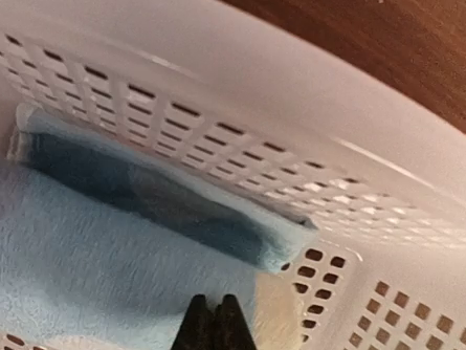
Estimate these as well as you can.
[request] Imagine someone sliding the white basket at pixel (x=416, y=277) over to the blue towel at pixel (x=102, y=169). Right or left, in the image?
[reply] left
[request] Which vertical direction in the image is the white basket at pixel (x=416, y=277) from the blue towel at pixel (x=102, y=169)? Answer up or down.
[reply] down
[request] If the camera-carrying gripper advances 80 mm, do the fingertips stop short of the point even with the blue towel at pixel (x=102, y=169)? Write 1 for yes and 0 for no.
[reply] 0
